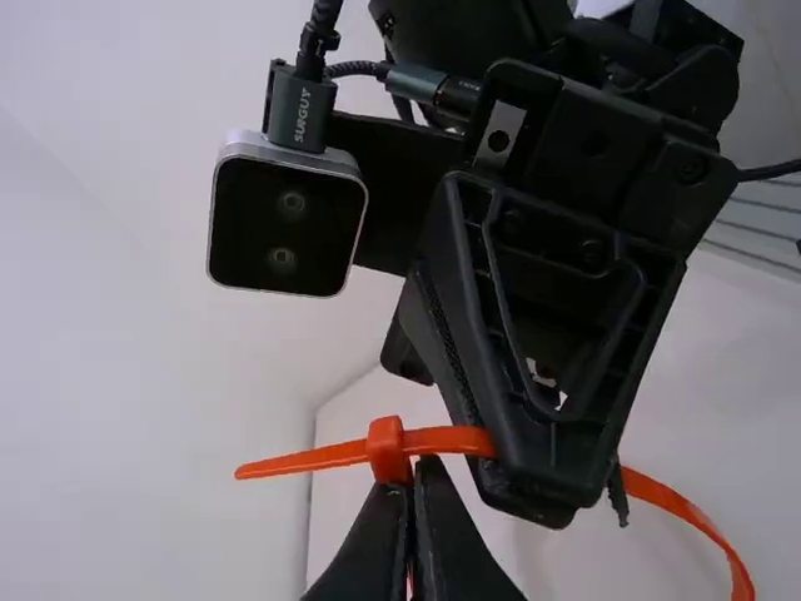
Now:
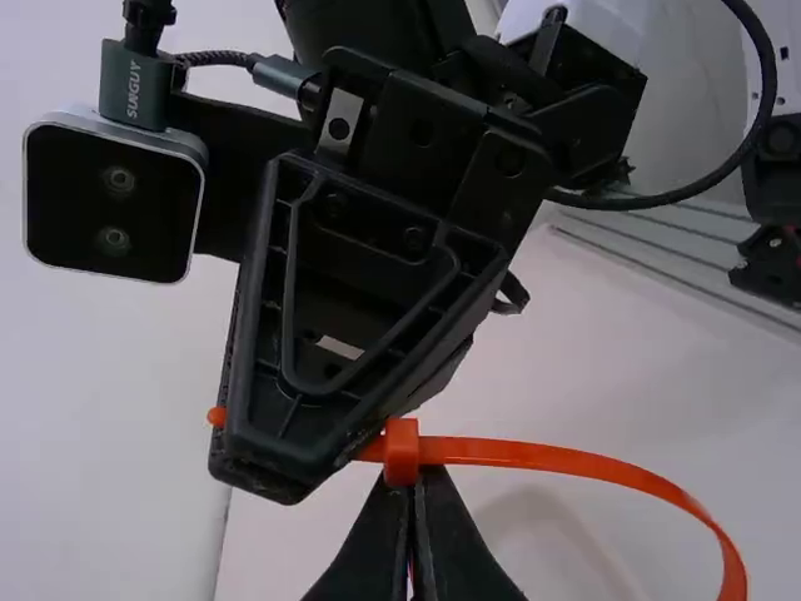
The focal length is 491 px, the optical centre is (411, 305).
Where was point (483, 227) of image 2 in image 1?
moved
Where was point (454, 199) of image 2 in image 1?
moved
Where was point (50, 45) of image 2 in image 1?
[131, 77]
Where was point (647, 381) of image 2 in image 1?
[713, 354]
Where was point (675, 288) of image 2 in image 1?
[738, 261]
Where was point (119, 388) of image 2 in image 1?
[207, 384]
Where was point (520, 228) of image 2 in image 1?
moved
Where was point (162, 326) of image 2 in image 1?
[237, 325]
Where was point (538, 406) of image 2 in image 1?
hidden
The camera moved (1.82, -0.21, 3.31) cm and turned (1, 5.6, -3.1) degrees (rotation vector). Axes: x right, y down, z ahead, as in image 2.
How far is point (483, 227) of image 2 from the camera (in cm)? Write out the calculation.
In image 1: it moved, so can't triangulate
Depth by eye ~ 13.1 cm
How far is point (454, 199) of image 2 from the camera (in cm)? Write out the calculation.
In image 1: it moved, so can't triangulate
Depth by eye ~ 12.9 cm
